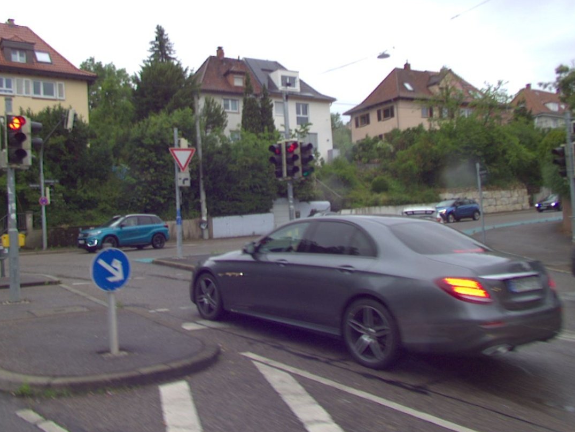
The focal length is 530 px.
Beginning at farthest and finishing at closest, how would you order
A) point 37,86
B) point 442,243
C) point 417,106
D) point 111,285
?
point 417,106 > point 37,86 > point 111,285 > point 442,243

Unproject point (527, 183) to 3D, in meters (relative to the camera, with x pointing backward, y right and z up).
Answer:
(-59.56, 25.23, 3.37)

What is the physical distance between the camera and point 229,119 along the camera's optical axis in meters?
48.2

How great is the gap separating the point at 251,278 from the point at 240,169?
99.0ft

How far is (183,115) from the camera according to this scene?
36248mm

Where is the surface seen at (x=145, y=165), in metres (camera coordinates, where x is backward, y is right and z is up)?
(-32.86, -8.97, 3.10)

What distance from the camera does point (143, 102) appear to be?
41.8 meters

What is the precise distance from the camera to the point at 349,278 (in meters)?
5.56

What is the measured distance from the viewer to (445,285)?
4.73m

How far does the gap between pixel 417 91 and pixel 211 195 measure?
3817 cm

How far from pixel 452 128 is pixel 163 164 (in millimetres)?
30454

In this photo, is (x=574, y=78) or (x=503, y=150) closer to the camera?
(x=574, y=78)

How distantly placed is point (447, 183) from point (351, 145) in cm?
1863

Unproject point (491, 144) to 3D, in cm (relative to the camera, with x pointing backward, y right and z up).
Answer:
(-5450, 1988, 682)

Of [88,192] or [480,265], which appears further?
[88,192]

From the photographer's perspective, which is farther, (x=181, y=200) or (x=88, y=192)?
(x=181, y=200)

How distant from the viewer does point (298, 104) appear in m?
52.7

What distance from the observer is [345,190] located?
45.8 metres

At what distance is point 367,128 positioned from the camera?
2541 inches

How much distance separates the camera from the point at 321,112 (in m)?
54.4

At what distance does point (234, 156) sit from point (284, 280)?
31.2m

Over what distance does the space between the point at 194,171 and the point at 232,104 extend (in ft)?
54.2

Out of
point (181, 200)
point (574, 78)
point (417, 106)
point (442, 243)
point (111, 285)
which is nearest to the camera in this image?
point (442, 243)
